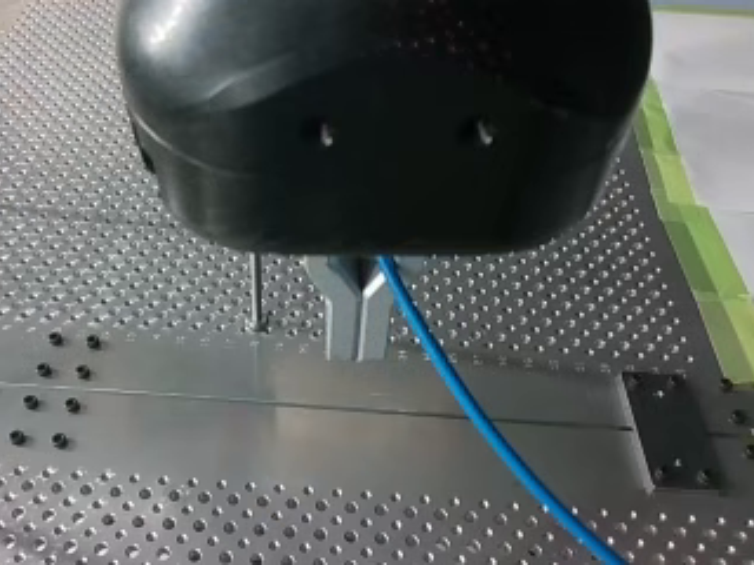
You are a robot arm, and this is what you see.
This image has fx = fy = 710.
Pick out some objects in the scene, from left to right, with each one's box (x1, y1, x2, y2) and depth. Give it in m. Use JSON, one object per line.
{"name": "metal post", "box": [247, 252, 266, 332], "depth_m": 0.583}
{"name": "black metal plate", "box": [622, 372, 723, 492], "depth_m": 0.523}

